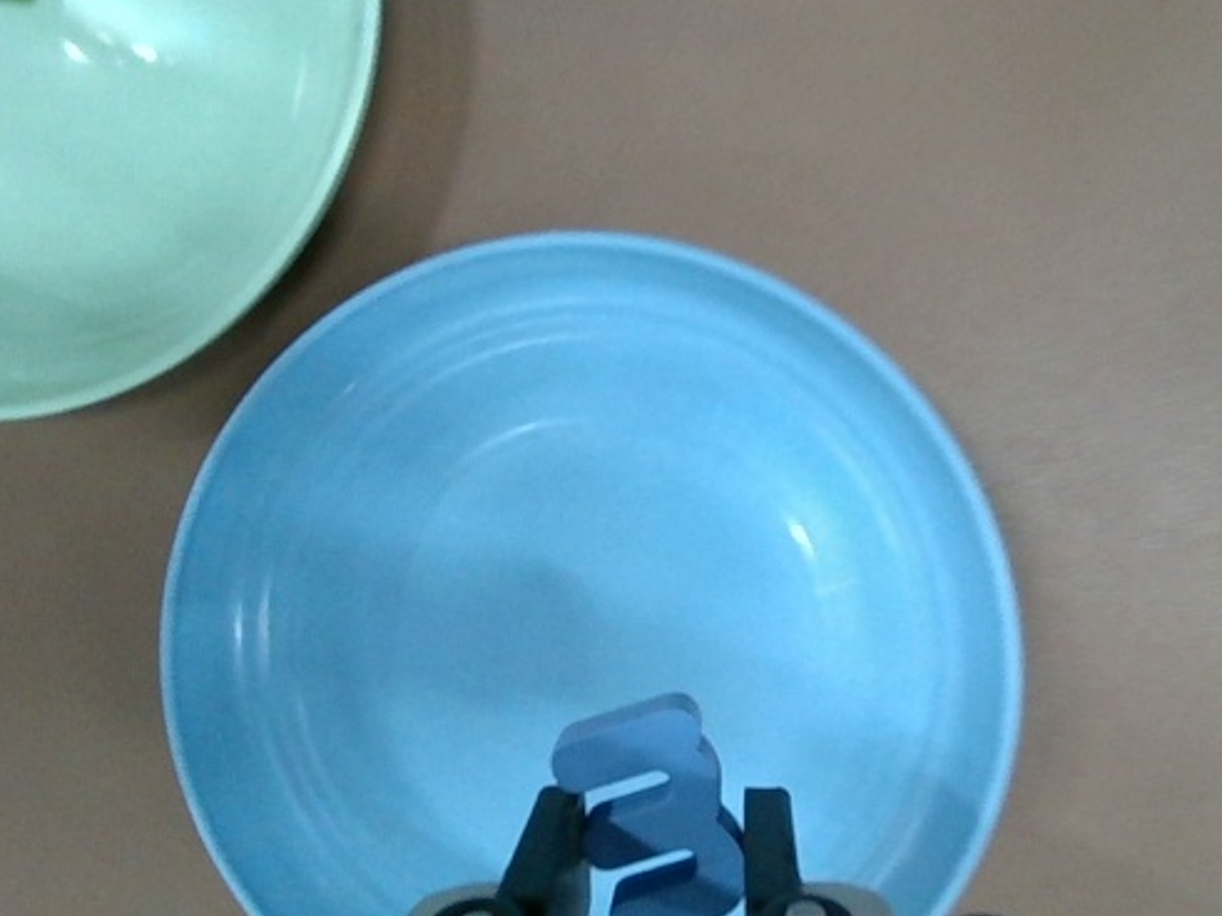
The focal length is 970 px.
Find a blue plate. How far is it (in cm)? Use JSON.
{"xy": [576, 476], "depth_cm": 24.2}
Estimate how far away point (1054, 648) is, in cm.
24.3
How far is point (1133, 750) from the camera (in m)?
0.242
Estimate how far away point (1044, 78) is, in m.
0.235
